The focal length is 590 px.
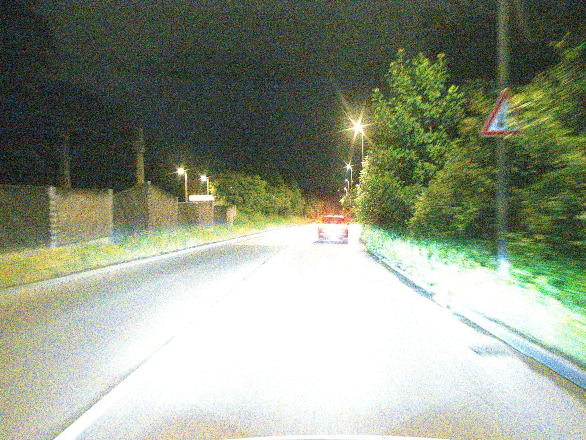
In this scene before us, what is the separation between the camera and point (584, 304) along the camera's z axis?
7316 mm

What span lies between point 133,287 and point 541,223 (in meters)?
8.24

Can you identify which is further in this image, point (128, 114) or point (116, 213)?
point (128, 114)

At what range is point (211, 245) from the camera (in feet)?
95.2

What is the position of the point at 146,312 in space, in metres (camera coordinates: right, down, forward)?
(-2.34, 1.40, 9.54)

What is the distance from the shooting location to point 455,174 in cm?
1296

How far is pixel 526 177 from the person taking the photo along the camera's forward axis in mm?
11900

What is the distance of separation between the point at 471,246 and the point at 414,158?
20.4 ft

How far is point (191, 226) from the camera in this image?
30.2 meters

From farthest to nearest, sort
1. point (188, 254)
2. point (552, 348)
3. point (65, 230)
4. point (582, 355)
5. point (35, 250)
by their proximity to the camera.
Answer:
point (188, 254) > point (65, 230) > point (35, 250) > point (552, 348) > point (582, 355)

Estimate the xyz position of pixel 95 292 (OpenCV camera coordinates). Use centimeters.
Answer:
(-397, 138, 1204)

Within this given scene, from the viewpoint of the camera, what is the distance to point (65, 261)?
1463 centimetres

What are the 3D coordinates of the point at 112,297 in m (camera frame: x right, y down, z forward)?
(-3.38, 1.38, 11.25)

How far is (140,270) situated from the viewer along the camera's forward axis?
16.7 metres

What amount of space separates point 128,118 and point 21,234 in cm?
5012

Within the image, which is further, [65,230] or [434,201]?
[65,230]

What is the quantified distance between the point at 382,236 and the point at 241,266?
697 centimetres

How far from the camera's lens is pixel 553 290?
7.70 metres

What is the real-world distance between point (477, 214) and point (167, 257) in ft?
43.2

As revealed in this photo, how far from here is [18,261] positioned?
1304 centimetres

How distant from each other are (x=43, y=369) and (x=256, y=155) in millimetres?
68516

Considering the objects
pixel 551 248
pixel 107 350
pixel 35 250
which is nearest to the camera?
pixel 107 350

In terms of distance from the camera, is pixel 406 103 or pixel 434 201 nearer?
pixel 434 201
